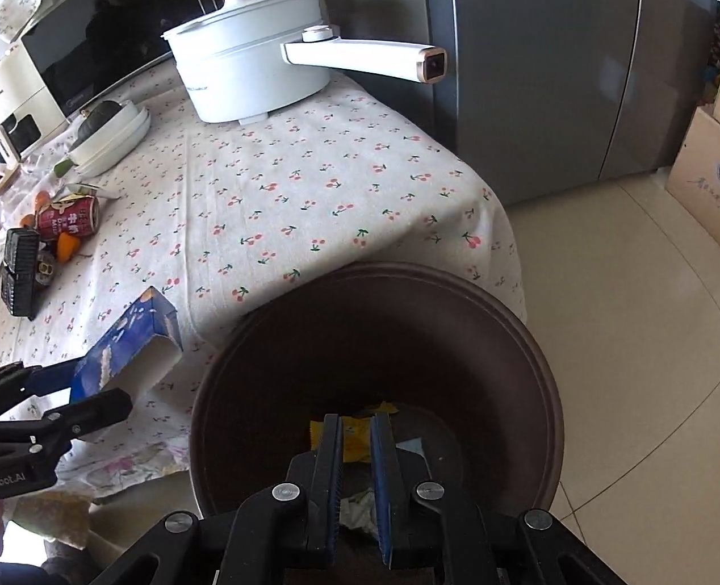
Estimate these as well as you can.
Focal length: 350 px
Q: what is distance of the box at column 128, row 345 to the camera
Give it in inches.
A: 6.1
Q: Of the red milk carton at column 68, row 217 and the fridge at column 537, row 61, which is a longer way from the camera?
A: fridge
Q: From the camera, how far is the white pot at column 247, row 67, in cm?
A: 36.7
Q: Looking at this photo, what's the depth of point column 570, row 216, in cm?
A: 65.0
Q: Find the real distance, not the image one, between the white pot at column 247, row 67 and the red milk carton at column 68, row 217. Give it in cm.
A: 29.3
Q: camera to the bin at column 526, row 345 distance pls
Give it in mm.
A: 220
